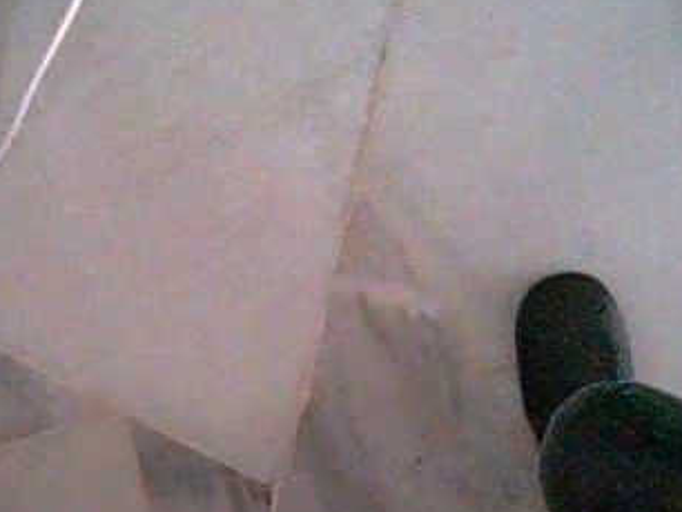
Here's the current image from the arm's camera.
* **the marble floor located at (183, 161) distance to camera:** 680 mm
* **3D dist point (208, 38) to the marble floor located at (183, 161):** 89 mm
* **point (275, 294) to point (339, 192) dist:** 88 mm
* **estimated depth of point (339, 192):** 664 mm
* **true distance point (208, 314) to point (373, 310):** 124 mm
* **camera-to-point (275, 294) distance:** 673 mm
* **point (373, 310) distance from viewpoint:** 664 mm
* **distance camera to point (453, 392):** 657 mm
